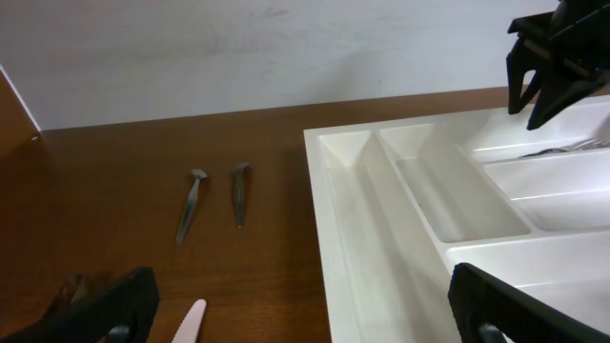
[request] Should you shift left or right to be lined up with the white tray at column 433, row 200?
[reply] Right.
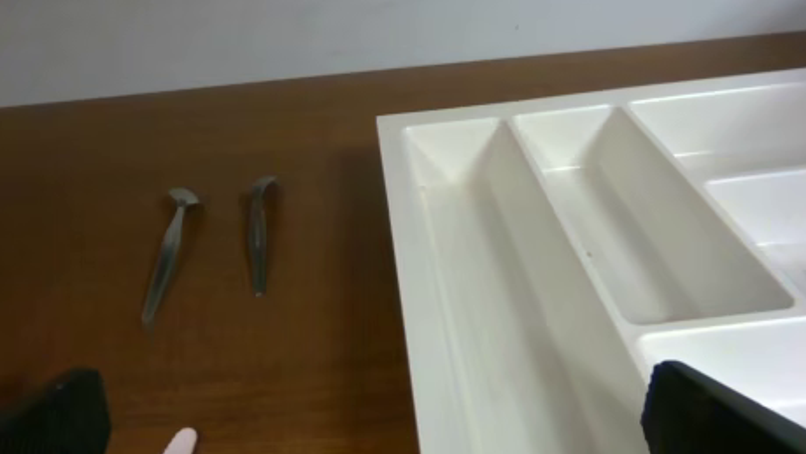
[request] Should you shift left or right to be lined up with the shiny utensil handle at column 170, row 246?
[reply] Left.
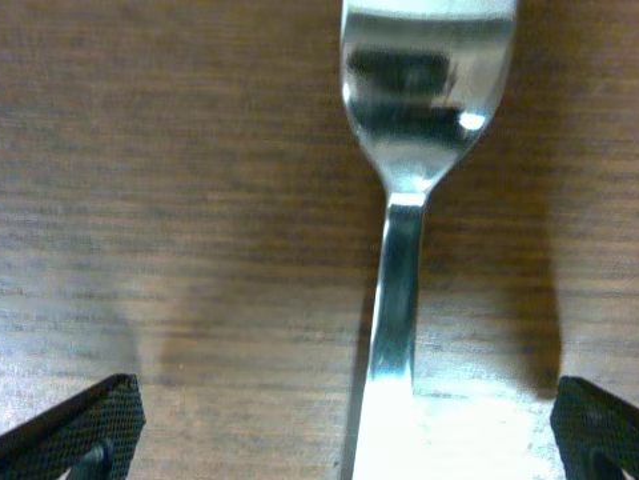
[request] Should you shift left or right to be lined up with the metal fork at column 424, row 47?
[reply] Right.
